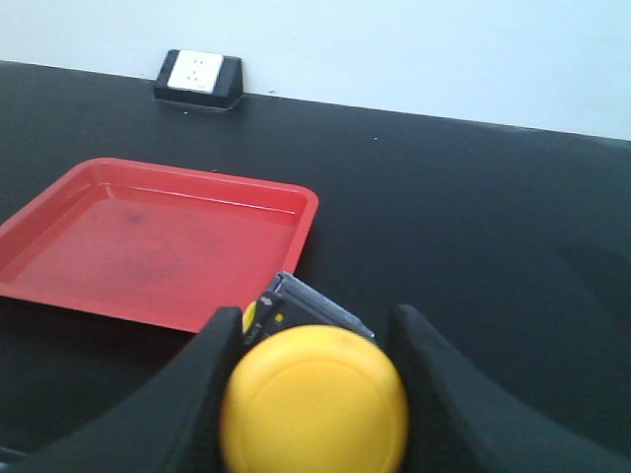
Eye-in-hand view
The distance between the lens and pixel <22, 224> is 55.0 centimetres.
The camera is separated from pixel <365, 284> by 53.5 centimetres.
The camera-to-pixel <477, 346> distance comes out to 47.4 centimetres.
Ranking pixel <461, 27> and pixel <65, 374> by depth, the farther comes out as pixel <461, 27>.
